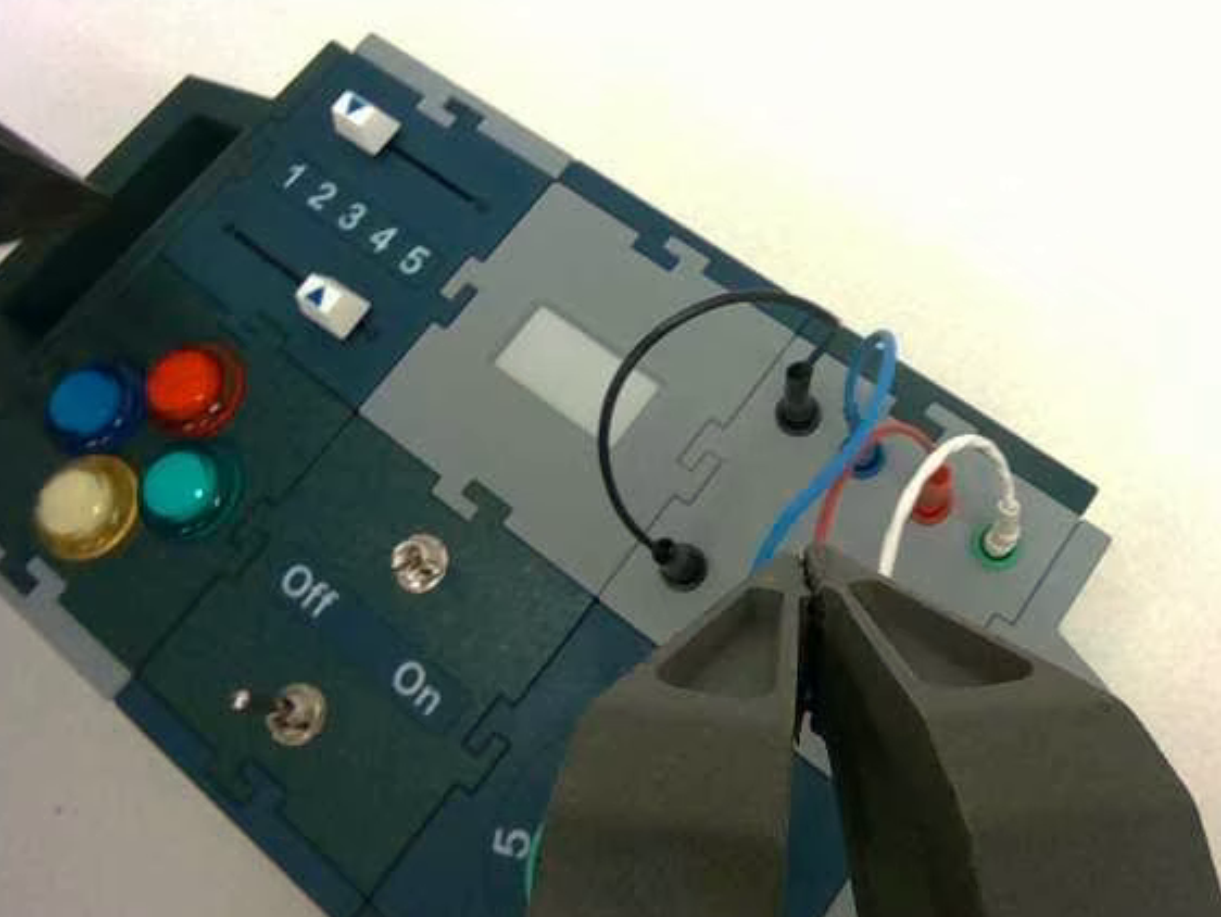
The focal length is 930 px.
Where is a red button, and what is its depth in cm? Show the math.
Location: (196, 377)
Edges: (195, 346), (195, 435)
Size in pixels = 435 - 346 = 89 px
True size ≈ 2.8 cm
Depth = focal length · true size / size in pixels = 930 · 2.8 / 89 = 29.3 cm
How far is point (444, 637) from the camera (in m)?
0.265
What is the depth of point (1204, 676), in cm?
32.4
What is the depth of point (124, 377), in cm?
29.6
